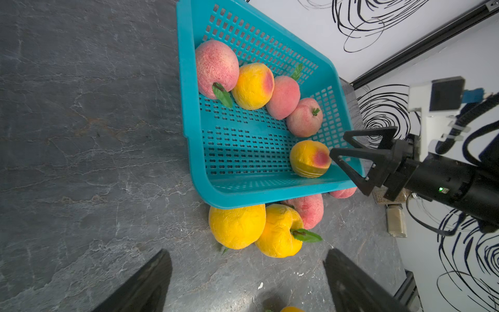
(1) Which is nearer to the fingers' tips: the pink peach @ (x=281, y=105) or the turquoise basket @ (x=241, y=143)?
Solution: the turquoise basket
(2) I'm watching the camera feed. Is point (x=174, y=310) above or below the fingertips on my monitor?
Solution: below
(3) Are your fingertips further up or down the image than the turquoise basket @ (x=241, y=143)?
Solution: down
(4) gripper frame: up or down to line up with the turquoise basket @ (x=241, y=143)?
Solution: down
